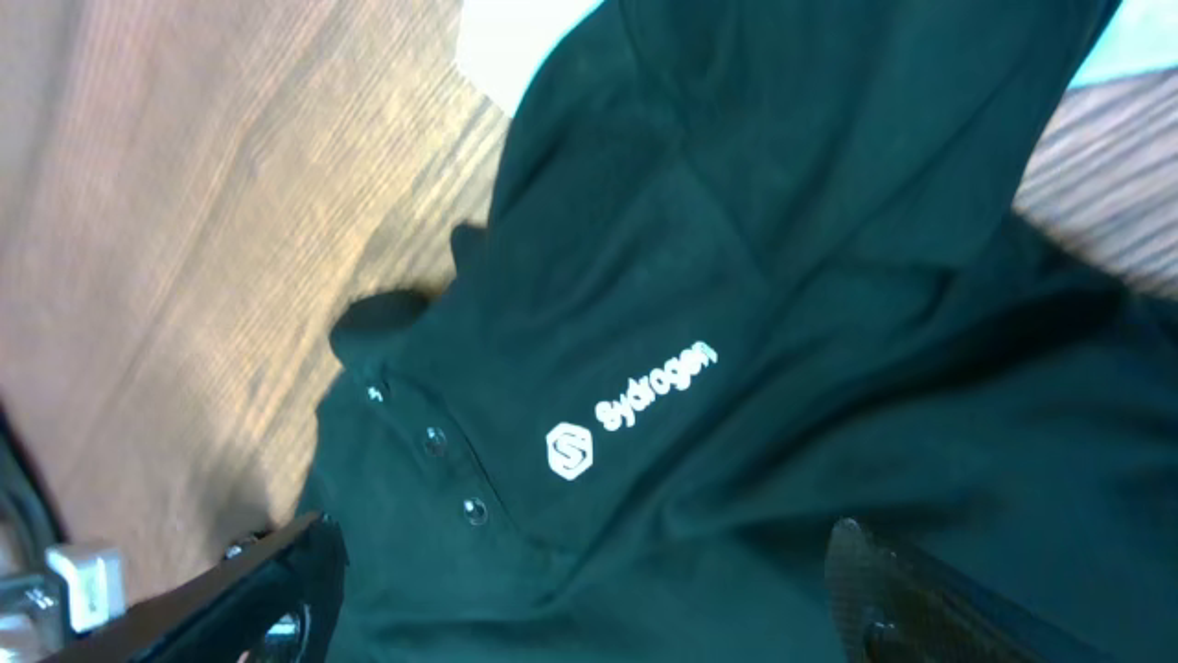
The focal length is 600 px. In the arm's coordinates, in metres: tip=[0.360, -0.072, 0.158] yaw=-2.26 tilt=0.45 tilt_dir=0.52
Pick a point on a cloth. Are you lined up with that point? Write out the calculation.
Cloth: pixel (759, 339)
Spot straight below the gripper: (745, 328)
Gap right in the image ≈ 0.004 m
Gap up in the image ≈ -0.006 m
Image right, in the arm's axes = (cos(yaw), sin(yaw)) = (cos(-2.26), sin(-2.26)) = (-0.636, -0.772)
Image up, in the arm's axes = (-sin(yaw), cos(yaw)) = (0.772, -0.636)
Move = gap right × image right + gap up × image up = 0.004 × (-0.636, -0.772) + (-0.006) × (0.772, -0.636) = (-0.007, 0.001) m
Target = tip + move = (0.360, -0.072) + (-0.007, 0.001) = (0.353, -0.071) m
Length of the move = √((-0.007)² + 0.001²) = 0.007 m
Lined up (within 0.02 m)? 0.007 < 0.02, so yes
